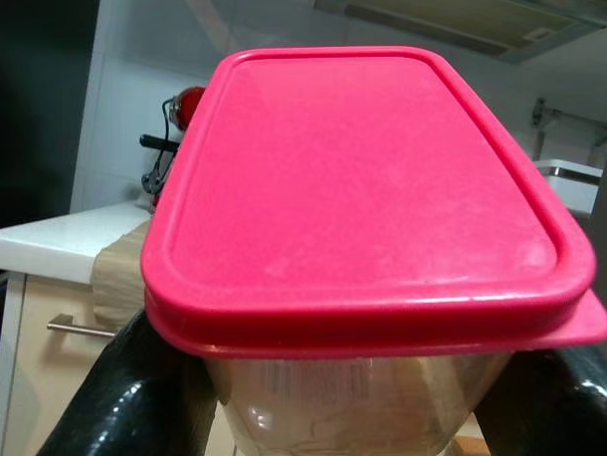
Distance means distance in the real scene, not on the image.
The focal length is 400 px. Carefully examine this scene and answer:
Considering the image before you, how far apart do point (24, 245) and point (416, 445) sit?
487 mm

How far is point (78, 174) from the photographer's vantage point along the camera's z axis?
3.071 feet

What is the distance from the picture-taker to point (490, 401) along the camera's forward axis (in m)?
0.073

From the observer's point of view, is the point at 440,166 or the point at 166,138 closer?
the point at 440,166

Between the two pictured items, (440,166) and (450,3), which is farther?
(450,3)

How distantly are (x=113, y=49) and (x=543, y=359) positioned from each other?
1042 mm

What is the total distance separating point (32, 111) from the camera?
0.802 m

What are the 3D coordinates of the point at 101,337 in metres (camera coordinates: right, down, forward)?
(-0.223, 0.120, 0.449)

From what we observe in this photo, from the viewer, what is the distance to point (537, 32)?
0.852 meters

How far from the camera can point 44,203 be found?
843 mm

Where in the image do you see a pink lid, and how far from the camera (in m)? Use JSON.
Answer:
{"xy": [368, 185], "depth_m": 0.062}

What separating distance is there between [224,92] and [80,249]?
454 millimetres

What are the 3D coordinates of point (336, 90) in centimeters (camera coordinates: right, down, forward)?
(0.7, -2.8, 8.2)

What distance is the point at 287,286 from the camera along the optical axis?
0.051 metres

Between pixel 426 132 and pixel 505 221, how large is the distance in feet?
0.071

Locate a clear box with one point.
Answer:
[358,405]

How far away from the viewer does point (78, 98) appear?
890mm

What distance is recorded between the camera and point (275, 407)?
0.071 m

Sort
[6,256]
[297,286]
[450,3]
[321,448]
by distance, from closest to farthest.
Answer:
[297,286] → [321,448] → [6,256] → [450,3]
